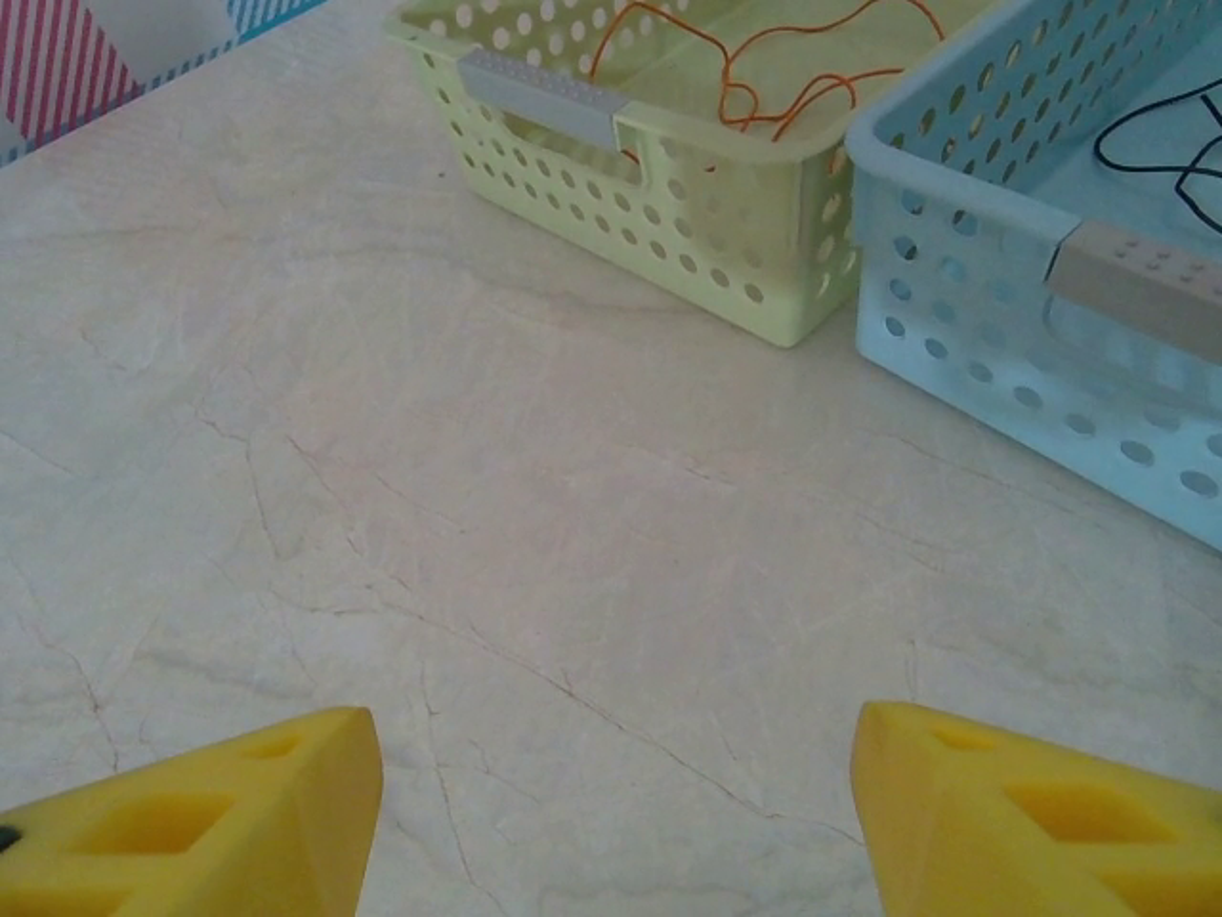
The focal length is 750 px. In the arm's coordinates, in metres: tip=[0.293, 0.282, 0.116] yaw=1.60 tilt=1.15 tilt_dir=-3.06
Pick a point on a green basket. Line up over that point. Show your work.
Green basket: pixel (728, 218)
Where the gripper would land: (676, 895)
Offset right in the image ≈ 0.033 m
Offset up in the image ≈ 0.174 m
Image right, in the arm's axes = (cos(yaw), sin(yaw)) = (cos(1.60), sin(1.60)) = (-0.029, 1.000)
Image up, in the arm's axes = (-sin(yaw), cos(yaw)) = (-1.000, -0.029)
Move = offset right × image right + offset up × image up = 0.033 × (-0.029, 1.000) + 0.174 × (-1.000, -0.029) = (-0.175, 0.028) m
Goal = tip + move = (0.293, 0.282) + (-0.175, 0.028) = (0.118, 0.310) m
Length of the move = √((-0.175)² + 0.028²) = 0.177 m
Already lined up (within 0.02 m)? 0.177 ≥ 0.02, so no
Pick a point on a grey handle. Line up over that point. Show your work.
Grey handle: pixel (569, 106)
Where the gripper would land: (676, 895)
Offset right in the image ≈ -0.012 m
Offset up in the image ≈ 0.203 m
Image right, in the arm's axes = (cos(yaw), sin(yaw)) = (cos(1.60), sin(1.60)) = (-0.029, 1.000)
Image up, in the arm's axes = (-sin(yaw), cos(yaw)) = (-1.000, -0.029)
Move = offset right × image right + offset up × image up = -0.012 × (-0.029, 1.000) + 0.203 × (-1.000, -0.029) = (-0.203, -0.018) m
Goal = tip + move = (0.293, 0.282) + (-0.203, -0.018) = (0.090, 0.264) m
Length of the move = √((-0.203)² + (-0.018)²) = 0.204 m
Already lined up (within 0.02 m)? 0.204 ≥ 0.02, so no
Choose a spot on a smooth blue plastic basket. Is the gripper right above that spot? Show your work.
Smooth blue plastic basket: pixel (1041, 287)
Where the gripper would land: (676, 895)
Offset right in the image ≈ 0.099 m
Offset up in the image ≈ 0.110 m
Image right, in the arm's axes = (cos(yaw), sin(yaw)) = (cos(1.60), sin(1.60)) = (-0.029, 1.000)
Image up, in the arm's axes = (-sin(yaw), cos(yaw)) = (-1.000, -0.029)
Move = offset right × image right + offset up × image up = 0.099 × (-0.029, 1.000) + 0.110 × (-1.000, -0.029) = (-0.113, 0.096) m
Goal = tip + move = (0.293, 0.282) + (-0.113, 0.096) = (0.180, 0.378) m
Length of the move = √((-0.113)² + 0.096²) = 0.148 m
Lined up (within 0.02 m)? 0.148 ≥ 0.02, so no
